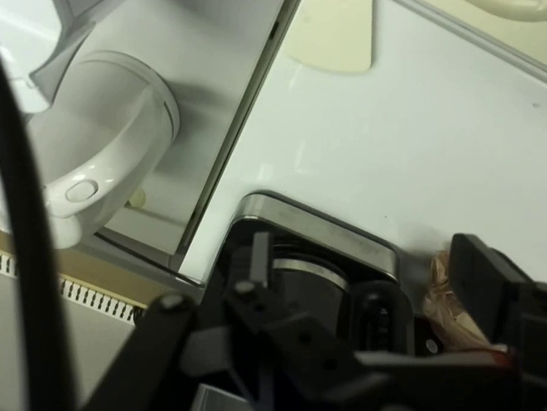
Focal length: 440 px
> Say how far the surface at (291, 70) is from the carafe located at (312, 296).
About 8.5 inches.
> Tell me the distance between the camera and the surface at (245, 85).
About 23.3 inches.
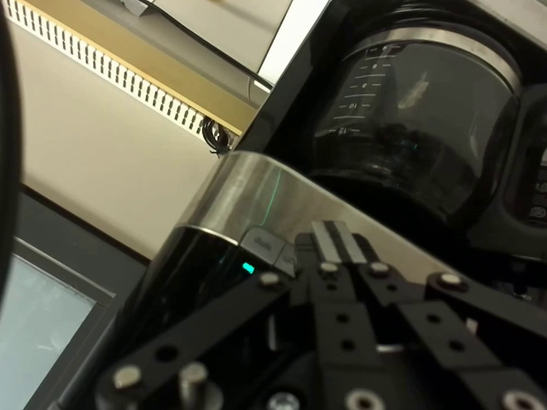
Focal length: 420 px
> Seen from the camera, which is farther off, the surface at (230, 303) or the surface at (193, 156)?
The surface at (193, 156).
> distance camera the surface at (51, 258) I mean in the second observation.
About 20.1 inches.
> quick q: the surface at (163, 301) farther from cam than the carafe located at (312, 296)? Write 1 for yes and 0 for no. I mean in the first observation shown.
0
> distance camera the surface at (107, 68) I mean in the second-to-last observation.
About 22.8 inches.
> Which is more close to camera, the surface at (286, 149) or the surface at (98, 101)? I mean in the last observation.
The surface at (286, 149).
